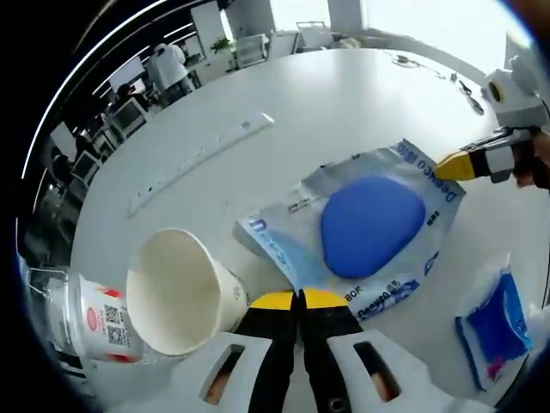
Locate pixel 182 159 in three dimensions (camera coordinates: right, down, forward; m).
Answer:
(-0.189, -0.090, 0.263)

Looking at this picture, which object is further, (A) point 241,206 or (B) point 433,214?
(A) point 241,206

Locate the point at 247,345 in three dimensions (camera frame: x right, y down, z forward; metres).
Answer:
(-0.017, 0.050, 0.053)

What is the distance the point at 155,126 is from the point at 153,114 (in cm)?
199.8

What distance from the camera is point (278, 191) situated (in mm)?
190

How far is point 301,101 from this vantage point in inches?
11.83

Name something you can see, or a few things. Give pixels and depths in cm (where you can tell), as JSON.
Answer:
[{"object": "white table", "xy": [344, 103], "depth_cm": 27.8}, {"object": "blue tissue pack", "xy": [494, 323]}, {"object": "long white power strip", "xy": [202, 151], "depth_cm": 26.3}, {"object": "paper cup", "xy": [176, 292]}, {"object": "clear plastic bag", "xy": [304, 243]}]

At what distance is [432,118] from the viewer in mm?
237

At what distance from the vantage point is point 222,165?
230mm

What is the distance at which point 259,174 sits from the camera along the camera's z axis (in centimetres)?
20.9

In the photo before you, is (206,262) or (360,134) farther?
(360,134)

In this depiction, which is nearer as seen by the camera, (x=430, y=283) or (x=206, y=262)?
(x=206, y=262)

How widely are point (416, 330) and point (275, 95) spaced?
1.461ft

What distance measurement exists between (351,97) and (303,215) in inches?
11.21

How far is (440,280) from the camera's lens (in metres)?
0.113

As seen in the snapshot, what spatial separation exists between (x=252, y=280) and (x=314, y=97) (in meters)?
0.332

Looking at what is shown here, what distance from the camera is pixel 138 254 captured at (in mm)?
81

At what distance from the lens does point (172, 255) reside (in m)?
0.085
